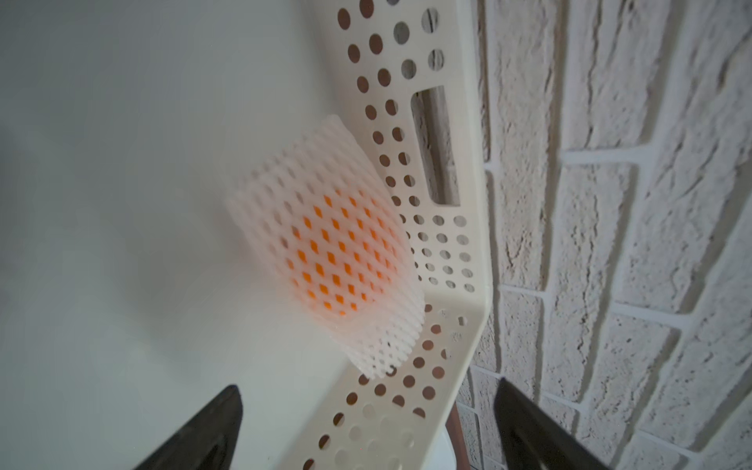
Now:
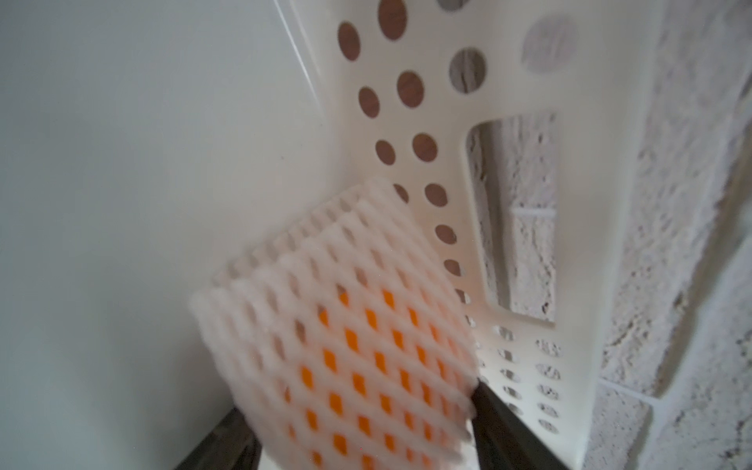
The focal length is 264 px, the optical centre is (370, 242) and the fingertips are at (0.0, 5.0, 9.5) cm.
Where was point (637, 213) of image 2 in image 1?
[514, 161]
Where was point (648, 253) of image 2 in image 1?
[523, 186]
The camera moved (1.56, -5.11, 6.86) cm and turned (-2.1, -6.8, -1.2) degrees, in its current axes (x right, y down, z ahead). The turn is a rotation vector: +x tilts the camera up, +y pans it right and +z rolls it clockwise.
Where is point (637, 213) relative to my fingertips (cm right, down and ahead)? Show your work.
Match in image 1: (514, 161)
Lens distortion: small
Without the rotation = (514, 161) rotated by (2.1, 6.8, 1.2) degrees = (562, 147)
Shift in x = 562 - 637 = -75 px
Pixels from centre = 562 - 370 = 192 px
Depth = (focal length · move right - pixels from centre · move ahead) / shift = (264 · 1.56 - 192 · 6.86) / (-75) = (411.84 - 1317.12) / (-75) = -905.28 / (-75) = 12.1 cm
Right of the camera = (x - centre x) · depth / focal length = (637 - 370) · 12.1 / 264 = 12.2 cm
Down from the camera = (y - centre y) · depth / focal length = (213 - 242) · 12.1 / 264 = -1.3 cm
From the fingertips = (right, down, depth) - fingertips = (12.2, -1.3, 12.1) - (0.0, 5.0, 9.5) = (12.2, -6.3, 2.6) cm
Between the fingers? no
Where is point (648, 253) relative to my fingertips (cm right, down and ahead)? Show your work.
Match in image 1: (523, 186)
Lens distortion: small, but non-square pixels can throw off triangulation
Depth by eye ≈ 12.4 cm
Right of the camera = (x - centre x) · depth / focal length = (648 - 370) · 12.4 / 264 = 13.1 cm
Down from the camera = (y - centre y) · depth / focal length = (253 - 242) · 12.4 / 264 = 0.5 cm
From the fingertips = (right, down, depth) - fingertips = (13.1, 0.5, 12.4) - (0.0, 5.0, 9.5) = (13.1, -4.5, 2.9) cm
Between the fingers? no
